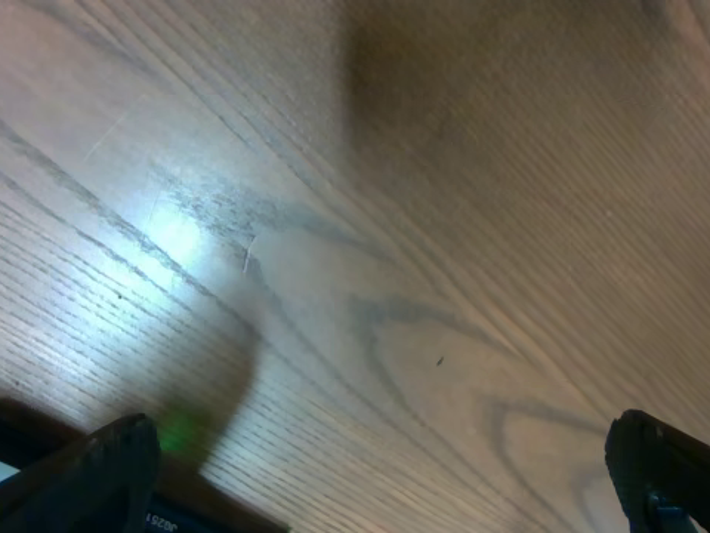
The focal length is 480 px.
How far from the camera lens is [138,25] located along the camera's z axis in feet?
0.730

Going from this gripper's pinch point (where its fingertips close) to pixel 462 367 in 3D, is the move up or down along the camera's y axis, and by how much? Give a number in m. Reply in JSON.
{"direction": "down", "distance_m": 0.029}

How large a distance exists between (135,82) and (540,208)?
217 mm

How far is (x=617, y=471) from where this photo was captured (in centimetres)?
8.9

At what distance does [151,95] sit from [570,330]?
268 millimetres

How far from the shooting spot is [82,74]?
0.747 feet

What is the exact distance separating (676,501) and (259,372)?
23.9 cm

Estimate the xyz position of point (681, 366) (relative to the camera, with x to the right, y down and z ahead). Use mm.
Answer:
(221, 68, 309)

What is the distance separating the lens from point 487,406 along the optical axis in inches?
12.06

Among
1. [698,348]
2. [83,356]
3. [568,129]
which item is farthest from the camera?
[698,348]

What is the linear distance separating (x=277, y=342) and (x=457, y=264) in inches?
4.45

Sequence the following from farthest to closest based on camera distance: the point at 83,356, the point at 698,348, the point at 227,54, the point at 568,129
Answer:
the point at 698,348 > the point at 83,356 > the point at 568,129 > the point at 227,54

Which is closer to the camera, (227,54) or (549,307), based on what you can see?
(227,54)

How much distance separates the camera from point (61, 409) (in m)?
0.283

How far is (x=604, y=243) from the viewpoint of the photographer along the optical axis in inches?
10.83

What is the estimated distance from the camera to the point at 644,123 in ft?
0.832

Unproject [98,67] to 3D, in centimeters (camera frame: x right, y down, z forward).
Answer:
(-11.7, -9.1, 22.7)

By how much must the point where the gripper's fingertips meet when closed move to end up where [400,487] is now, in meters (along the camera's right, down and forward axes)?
(0.026, 0.116, 0.227)

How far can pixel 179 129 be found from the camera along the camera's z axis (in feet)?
0.782

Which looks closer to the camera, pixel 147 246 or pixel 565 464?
pixel 147 246

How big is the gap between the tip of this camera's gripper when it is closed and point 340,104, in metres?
0.185

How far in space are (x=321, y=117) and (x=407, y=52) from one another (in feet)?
0.173

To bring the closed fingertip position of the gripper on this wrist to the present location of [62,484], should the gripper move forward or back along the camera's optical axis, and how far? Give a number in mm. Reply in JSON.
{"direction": "back", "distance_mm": 24}

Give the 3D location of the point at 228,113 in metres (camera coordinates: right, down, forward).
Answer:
(-0.061, -0.074, 0.237)

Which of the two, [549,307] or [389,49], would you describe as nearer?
[389,49]

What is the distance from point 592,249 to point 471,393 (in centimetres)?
11.5

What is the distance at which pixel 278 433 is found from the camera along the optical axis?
300 mm
